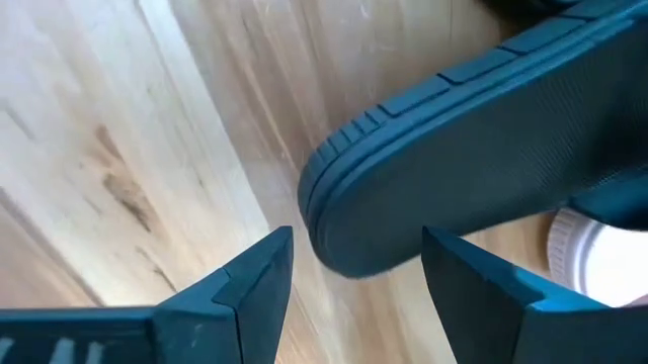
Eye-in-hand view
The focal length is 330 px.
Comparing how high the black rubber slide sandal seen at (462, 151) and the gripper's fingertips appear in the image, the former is higher.
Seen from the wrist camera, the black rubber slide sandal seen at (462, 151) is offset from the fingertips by 4 cm right.
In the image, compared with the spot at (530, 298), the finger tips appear higher.
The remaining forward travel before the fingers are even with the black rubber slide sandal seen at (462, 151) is 2 cm.
